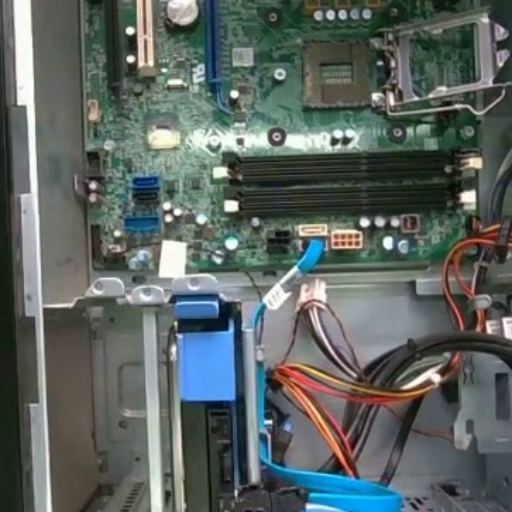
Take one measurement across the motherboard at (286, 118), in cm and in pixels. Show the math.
Real size ≈ 24.7 cm
Edge pixels: (86, 118), (477, 118)
Apparent size = 477 − 86 = 391 px
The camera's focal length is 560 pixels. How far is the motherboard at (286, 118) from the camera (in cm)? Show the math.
Depth = focal length × real size ÷ apparent size = 560 × 24.7 ÷ 391 = 35.4 cm
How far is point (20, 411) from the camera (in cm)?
20.1
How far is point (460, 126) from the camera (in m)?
0.35
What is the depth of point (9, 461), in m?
0.20
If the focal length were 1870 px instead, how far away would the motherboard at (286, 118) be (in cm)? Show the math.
Depth = focal length × real size ÷ apparent size = 1870 × 24.7 ÷ 391 = 118.1 cm
